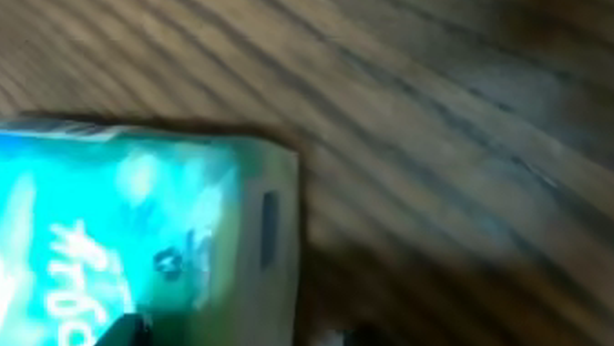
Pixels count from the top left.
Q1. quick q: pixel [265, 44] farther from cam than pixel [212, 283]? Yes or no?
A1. Yes.

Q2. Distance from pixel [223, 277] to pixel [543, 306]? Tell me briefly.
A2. That's roughly 0.049 metres.

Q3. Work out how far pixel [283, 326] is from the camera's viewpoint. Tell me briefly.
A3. I'd say 0.104 metres.

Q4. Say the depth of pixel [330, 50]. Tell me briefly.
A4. Roughly 0.102 metres from the viewpoint.

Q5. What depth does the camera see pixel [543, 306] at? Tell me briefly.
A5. The depth is 0.093 metres.

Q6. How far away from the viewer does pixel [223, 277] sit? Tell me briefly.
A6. About 0.086 metres from the camera.

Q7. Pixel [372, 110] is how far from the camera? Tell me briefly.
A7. Pixel [372, 110] sits about 0.100 metres away.

